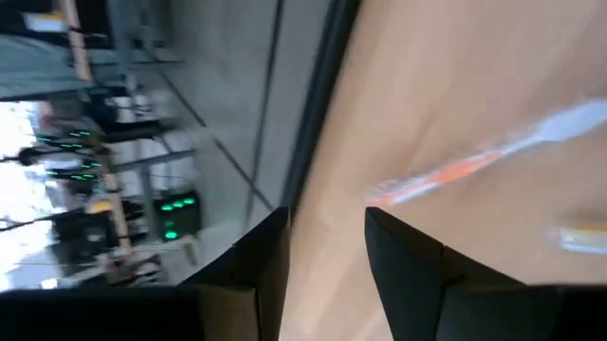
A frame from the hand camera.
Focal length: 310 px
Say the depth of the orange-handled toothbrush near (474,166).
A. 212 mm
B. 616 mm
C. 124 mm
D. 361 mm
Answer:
A
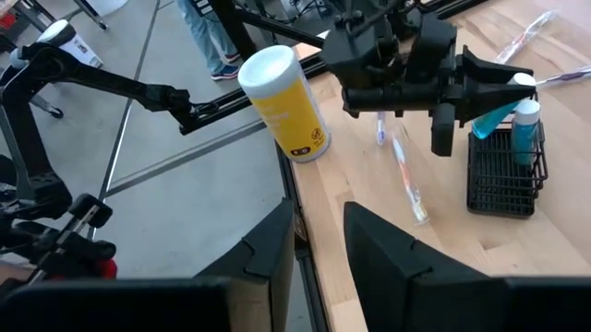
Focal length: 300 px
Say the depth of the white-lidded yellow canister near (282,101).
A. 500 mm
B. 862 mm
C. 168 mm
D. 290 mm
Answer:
A
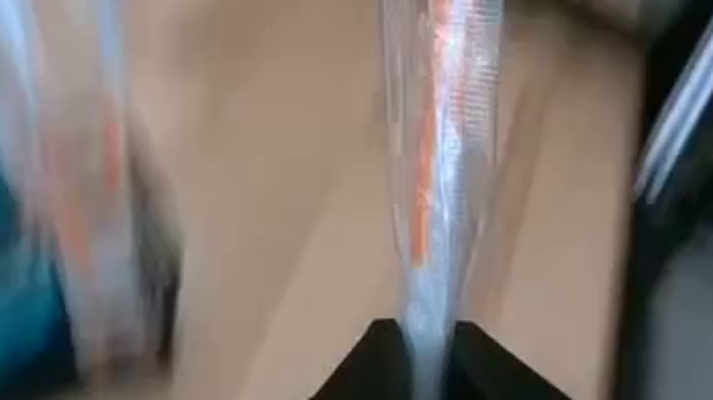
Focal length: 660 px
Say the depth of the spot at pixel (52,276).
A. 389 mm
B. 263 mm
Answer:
B
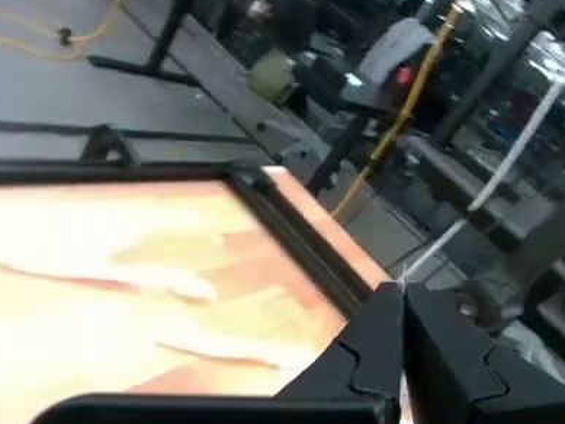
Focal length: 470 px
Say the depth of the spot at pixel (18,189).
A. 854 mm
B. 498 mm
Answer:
B
